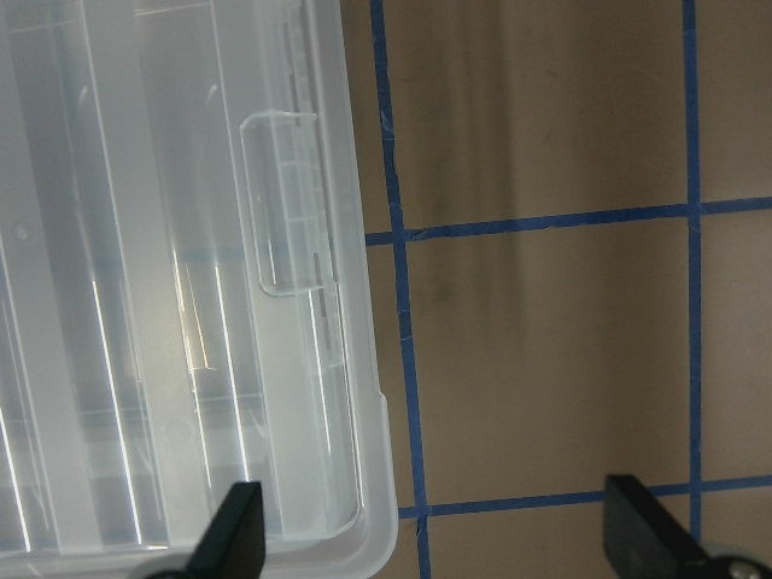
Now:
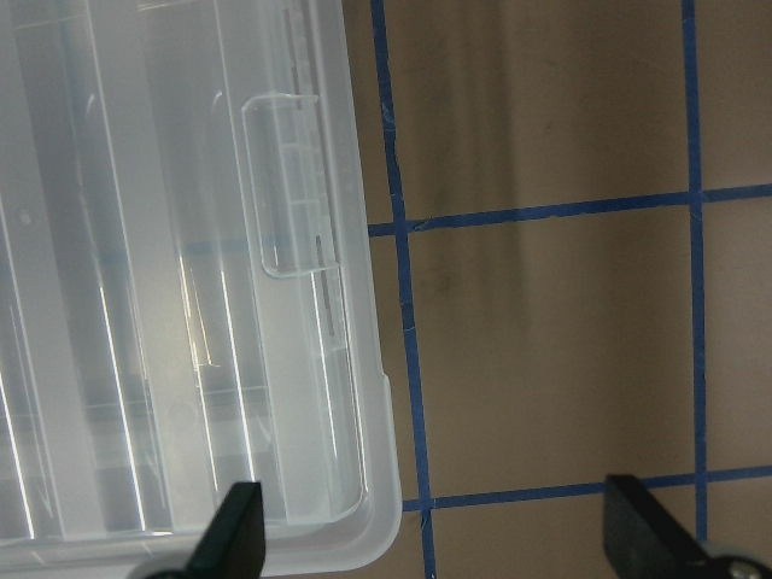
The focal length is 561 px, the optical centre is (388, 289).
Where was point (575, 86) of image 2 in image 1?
[575, 96]
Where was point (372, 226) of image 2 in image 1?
[369, 235]
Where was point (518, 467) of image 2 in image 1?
[514, 476]
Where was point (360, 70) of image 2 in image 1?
[358, 79]
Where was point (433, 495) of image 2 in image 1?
[430, 502]
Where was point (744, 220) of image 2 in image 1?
[742, 232]
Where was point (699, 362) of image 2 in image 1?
[695, 373]
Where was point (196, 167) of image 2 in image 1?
[193, 176]
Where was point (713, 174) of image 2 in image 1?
[712, 186]
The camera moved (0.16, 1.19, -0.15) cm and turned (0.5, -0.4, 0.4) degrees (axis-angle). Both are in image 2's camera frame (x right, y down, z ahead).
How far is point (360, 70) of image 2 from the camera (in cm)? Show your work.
Same point in image 1: (358, 79)
Lens distortion: small
With the camera's turn undone = (358, 79) rotated by (-0.5, 0.4, -0.4) degrees = (361, 85)
Disparity in y = 85 - 70 = 15 px
Pixels from centre = 85 - 289 = -204 px
Depth = (focal length * move down - pixels from centre * move ahead) / disparity = (561 * 1.19 - (-204) * (-0.15)) / 15 = (667.59 - 30.6) / 15 = 636.99 / 15 = 42.5 cm
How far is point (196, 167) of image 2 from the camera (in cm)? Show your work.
Same point in image 1: (193, 176)
Lens distortion: small
With the camera's turn undone = (193, 176) rotated by (-0.5, 0.4, -0.4) degrees = (197, 183)
Disparity in y = 183 - 167 = 16 px
Pixels from centre = 183 - 289 = -106 px
Depth = (focal length * move down - pixels from centre * move ahead) / disparity = (561 * 1.19 - (-106) * (-0.15)) / 16 = (667.59 - 15.9) / 16 = 651.69 / 16 = 40.7 cm
